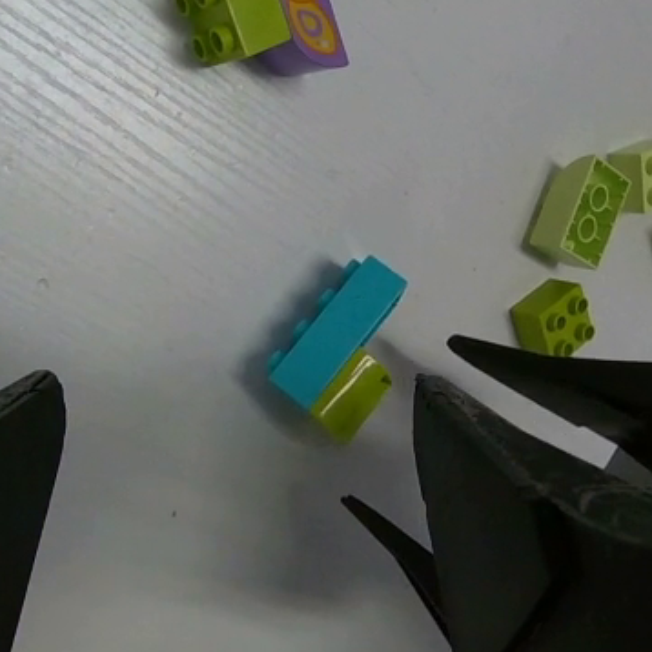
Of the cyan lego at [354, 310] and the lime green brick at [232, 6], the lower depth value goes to the lime green brick.
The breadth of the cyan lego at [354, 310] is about 0.8 in.
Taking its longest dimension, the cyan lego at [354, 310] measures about 2.5 in.
